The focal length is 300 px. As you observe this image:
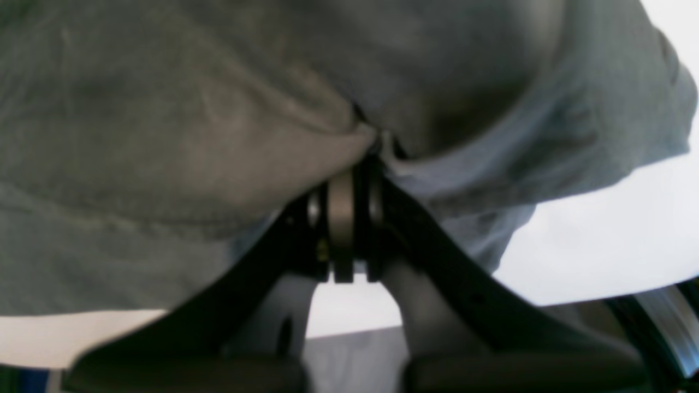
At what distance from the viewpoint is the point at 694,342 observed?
549 millimetres

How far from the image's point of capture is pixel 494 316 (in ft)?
0.179

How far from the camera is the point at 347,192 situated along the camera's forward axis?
93 millimetres

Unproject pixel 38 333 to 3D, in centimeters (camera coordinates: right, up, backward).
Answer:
(-20.0, -8.7, -18.8)

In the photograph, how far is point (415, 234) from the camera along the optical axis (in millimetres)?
78

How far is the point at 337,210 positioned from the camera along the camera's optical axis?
0.299 ft

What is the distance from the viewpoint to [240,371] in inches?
1.51

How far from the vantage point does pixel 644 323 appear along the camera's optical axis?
59.1cm

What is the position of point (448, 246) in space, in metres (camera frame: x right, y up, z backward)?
(0.024, -0.012, -0.074)

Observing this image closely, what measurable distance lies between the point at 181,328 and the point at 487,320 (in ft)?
0.176

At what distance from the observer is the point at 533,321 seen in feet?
0.177

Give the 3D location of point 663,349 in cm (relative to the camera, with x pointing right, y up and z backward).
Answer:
(59.7, -29.1, -55.7)

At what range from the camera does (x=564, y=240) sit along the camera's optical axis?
26.3 centimetres
